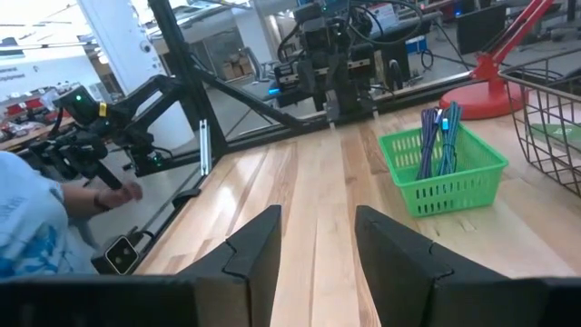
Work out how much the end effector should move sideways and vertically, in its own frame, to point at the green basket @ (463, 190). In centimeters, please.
Shift 17.3 centimeters to the right and 7.9 centimeters down.
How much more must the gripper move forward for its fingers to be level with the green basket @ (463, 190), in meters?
The green basket @ (463, 190): 0.187 meters.
